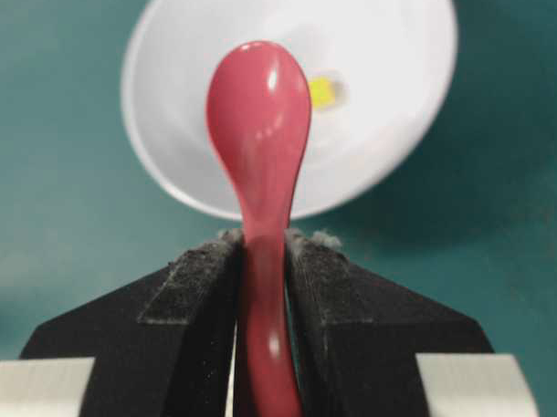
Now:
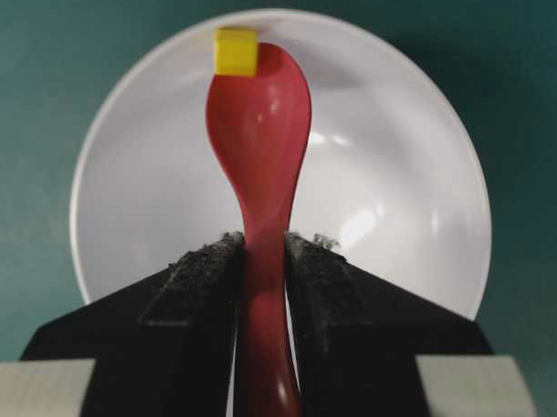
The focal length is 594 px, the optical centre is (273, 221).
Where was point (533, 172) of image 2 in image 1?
[498, 67]
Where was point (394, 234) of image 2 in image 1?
[383, 101]
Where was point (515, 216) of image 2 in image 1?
[483, 100]
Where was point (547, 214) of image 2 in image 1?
[509, 97]
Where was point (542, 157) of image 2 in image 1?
[505, 55]
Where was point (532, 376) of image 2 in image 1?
[498, 226]
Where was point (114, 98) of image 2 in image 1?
out of view
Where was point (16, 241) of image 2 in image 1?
[72, 139]
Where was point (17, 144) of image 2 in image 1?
[89, 66]
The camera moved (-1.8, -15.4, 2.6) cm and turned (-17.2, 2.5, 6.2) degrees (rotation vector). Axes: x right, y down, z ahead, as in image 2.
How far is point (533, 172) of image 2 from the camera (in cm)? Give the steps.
Match in image 1: (498, 67)
Lens distortion: small
With the camera's turn undone = (498, 67) rotated by (17.2, -2.5, -6.2) degrees = (468, -168)
Shift in y = -168 - 172 = -340 px
Pixels from centre = -168 - 221 = -389 px
Depth = (focal length × move down - pixels from centre × move ahead) / shift = (594 × (-15.4) - (-389) × 2.6) / (-340) = (-9147.6 - (-1011.4)) / (-340) = -8136.2 / (-340) = 23.9 cm
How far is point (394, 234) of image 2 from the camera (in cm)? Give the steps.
Match in image 1: (383, 101)
Lens distortion: small
With the camera's turn undone = (383, 101) rotated by (17.2, -2.5, -6.2) degrees = (342, -113)
Shift in y = -113 - 234 = -347 px
Pixels from centre = -113 - 221 = -334 px
Depth = (focal length × move down - pixels from centre × move ahead) / shift = (594 × (-15.4) - (-334) × 2.6) / (-347) = (-9147.6 - (-868.4)) / (-347) = -8279.2 / (-347) = 23.9 cm
